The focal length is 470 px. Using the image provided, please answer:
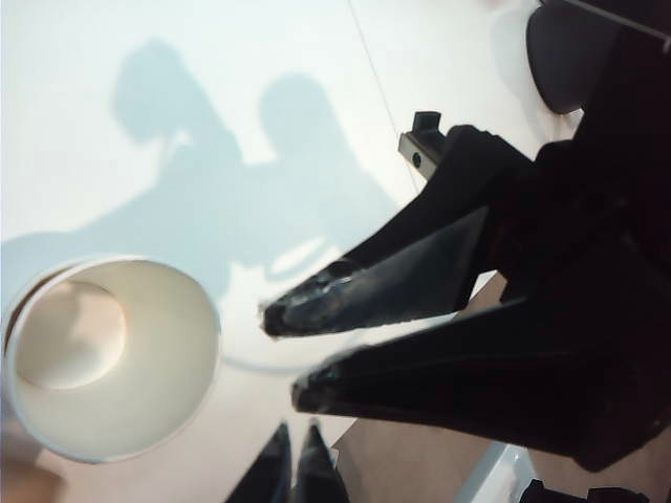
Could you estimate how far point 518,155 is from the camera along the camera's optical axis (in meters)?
0.14

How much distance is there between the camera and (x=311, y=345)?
363mm

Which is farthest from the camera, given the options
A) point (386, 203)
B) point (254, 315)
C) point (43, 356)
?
point (386, 203)

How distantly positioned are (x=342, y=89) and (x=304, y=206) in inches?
4.43

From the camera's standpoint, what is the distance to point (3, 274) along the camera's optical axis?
0.776 feet

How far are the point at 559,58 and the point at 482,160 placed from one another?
0.58 m

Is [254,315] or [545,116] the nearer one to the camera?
[254,315]

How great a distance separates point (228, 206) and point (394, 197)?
0.17m

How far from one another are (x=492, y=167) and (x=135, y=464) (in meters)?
0.26

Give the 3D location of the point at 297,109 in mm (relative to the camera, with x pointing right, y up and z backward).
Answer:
(-37, 111, -369)

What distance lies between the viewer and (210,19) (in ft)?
1.06

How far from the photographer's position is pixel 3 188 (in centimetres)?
23.9

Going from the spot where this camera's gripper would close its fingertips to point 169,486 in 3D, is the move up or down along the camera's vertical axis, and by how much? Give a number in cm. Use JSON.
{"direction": "down", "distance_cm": 10.1}

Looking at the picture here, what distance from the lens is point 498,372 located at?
11.2cm

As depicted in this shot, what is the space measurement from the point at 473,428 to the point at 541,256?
51 mm

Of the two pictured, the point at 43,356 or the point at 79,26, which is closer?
the point at 43,356

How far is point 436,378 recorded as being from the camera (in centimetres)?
10.9

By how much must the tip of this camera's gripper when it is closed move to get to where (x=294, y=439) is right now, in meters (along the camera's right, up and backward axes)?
(-0.027, -0.098, -0.252)

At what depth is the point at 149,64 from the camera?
0.962 feet

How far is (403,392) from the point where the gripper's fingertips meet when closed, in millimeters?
27

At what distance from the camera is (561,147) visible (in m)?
0.15

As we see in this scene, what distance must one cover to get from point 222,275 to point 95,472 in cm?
13.1

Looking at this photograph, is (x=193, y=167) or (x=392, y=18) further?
(x=392, y=18)

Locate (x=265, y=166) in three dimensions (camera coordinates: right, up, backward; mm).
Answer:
(-57, 63, -345)

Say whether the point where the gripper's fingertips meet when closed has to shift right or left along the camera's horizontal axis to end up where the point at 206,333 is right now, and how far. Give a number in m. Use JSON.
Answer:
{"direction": "left", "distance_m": 0.049}

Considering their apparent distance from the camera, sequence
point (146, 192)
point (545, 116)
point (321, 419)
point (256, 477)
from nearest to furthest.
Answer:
point (256, 477) < point (146, 192) < point (321, 419) < point (545, 116)

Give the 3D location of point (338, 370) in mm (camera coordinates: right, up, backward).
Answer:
(-1, -25, -103)
